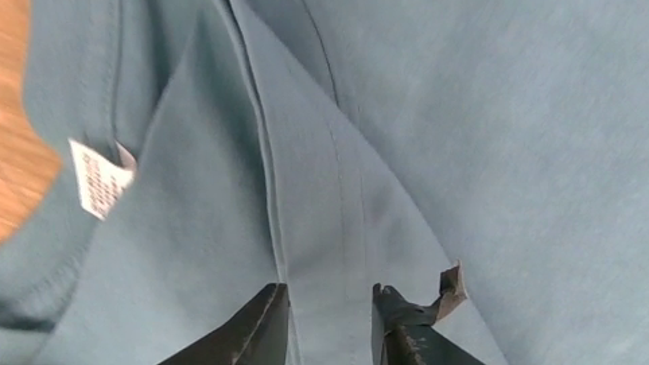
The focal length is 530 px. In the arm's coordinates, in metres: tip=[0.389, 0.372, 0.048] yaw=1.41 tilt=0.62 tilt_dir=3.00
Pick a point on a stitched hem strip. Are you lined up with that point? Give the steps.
Stitched hem strip: at (342, 357)
Spot straight below the gripper: (328, 285)
Gap right in the picture ≈ 0.004 m
Gap up in the picture ≈ -0.026 m
Picture right, in the arm's axes = (cos(yaw), sin(yaw)) = (cos(1.41), sin(1.41)) = (0.160, 0.987)
Picture up, in the arm's axes = (-sin(yaw), cos(yaw)) = (-0.987, 0.160)
Move = gap right × picture right + gap up × picture up = 0.004 × (0.160, 0.987) + (-0.026) × (-0.987, 0.160) = (0.026, 0.000) m
Target = tip + move = (0.389, 0.372) + (0.026, 0.000) = (0.415, 0.372) m
Length of the move = √(0.026² + 0.000²) = 0.026 m
Lined up (within 0.02 m)? 0.026 ≥ 0.02, so no
